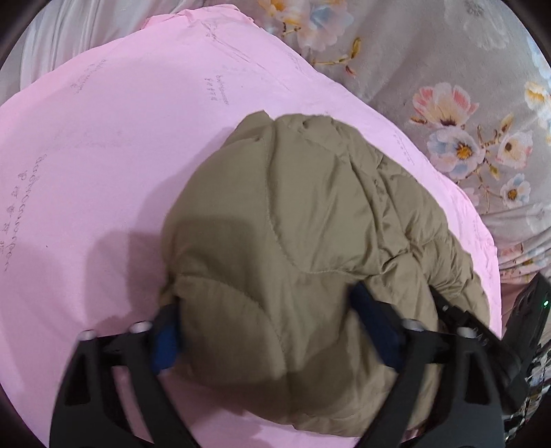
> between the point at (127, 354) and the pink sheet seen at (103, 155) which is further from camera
pink sheet seen at (103, 155)
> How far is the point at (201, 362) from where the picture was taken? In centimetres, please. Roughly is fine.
8
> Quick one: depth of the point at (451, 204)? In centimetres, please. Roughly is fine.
51
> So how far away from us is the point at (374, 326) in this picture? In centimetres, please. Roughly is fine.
8
